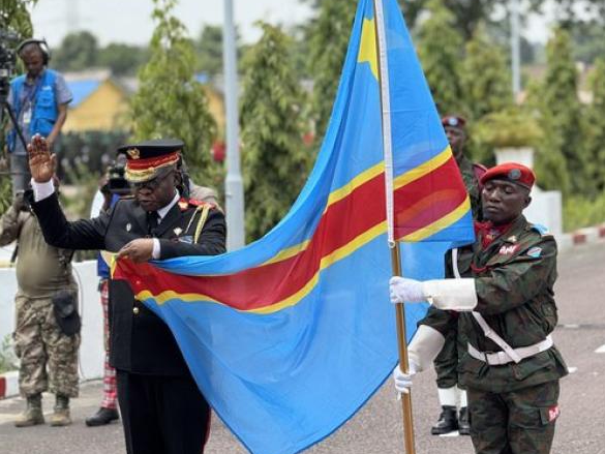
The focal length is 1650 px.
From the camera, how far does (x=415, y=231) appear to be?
6306 mm

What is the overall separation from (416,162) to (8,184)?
8593 millimetres

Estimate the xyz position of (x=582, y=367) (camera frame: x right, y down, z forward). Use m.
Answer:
(2.09, 1.05, 12.28)

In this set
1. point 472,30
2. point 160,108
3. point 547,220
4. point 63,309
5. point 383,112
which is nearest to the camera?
point 383,112

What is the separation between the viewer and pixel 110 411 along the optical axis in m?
10.7

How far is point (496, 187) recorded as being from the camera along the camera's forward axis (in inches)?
245

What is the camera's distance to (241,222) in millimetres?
16739

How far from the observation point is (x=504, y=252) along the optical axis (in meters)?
6.21

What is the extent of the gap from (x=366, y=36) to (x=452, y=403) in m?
3.83

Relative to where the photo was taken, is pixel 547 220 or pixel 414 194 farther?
pixel 547 220

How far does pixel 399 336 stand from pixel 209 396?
0.86 metres

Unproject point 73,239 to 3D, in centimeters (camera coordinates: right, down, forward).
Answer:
(-93, 5, 669)

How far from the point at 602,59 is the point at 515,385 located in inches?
1103

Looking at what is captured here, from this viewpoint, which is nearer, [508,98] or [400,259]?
[400,259]

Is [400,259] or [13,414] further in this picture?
[13,414]

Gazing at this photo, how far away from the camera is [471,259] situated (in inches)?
251

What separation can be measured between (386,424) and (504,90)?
1863 cm

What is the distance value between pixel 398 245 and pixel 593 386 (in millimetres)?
5392

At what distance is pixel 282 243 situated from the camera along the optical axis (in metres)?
6.64

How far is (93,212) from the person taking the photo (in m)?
10.5

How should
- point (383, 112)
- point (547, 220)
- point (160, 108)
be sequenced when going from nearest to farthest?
1. point (383, 112)
2. point (160, 108)
3. point (547, 220)

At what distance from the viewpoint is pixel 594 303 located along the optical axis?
16534 mm

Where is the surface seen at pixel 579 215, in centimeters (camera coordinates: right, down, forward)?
(449, -18, 2666)
